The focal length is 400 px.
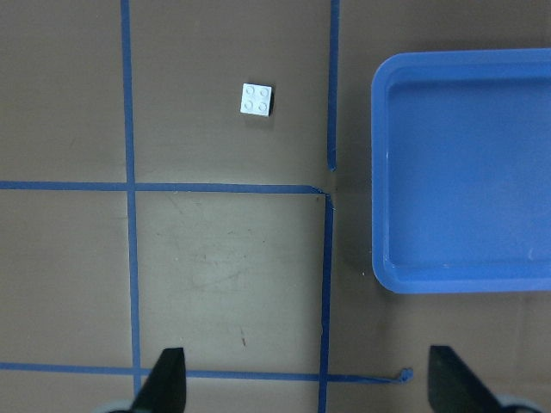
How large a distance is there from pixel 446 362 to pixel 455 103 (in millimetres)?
398

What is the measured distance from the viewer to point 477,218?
477 millimetres

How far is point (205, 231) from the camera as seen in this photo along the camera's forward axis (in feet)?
1.61

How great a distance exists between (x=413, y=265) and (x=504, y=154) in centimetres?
16.6

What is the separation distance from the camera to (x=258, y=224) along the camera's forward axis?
48.8 centimetres

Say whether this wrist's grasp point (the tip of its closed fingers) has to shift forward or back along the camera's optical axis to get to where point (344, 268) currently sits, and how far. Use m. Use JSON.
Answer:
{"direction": "forward", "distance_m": 0.332}

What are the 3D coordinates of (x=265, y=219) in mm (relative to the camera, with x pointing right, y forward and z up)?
(-15, 487, -14)

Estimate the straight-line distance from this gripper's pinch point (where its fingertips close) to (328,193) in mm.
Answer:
332

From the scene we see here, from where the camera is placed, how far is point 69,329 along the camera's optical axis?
51.5 centimetres

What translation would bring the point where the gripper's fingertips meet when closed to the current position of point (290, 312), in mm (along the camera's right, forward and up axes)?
(4, 343, -74)

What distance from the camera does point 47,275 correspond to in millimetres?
506

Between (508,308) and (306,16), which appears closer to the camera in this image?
(306,16)

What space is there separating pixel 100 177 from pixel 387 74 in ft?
1.17

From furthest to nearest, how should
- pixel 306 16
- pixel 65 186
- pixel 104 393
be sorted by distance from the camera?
pixel 104 393
pixel 65 186
pixel 306 16

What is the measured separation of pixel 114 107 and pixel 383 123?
31.2cm

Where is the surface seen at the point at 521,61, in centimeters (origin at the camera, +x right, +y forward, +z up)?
(25.4, 41.5, 15.4)

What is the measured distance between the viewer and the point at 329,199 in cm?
48.1

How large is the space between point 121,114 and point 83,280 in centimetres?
21.4

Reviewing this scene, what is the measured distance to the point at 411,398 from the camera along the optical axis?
51.4cm

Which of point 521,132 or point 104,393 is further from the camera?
point 104,393

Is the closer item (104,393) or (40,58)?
(40,58)

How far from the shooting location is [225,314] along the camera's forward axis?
0.51 metres

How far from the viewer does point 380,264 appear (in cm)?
45.8

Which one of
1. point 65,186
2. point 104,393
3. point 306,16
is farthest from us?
point 104,393

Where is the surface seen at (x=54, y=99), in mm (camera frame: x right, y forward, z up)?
(-266, 475, 130)

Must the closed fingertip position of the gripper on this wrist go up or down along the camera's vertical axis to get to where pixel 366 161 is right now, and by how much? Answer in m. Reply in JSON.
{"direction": "up", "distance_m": 0.113}

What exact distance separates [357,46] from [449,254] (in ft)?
0.89
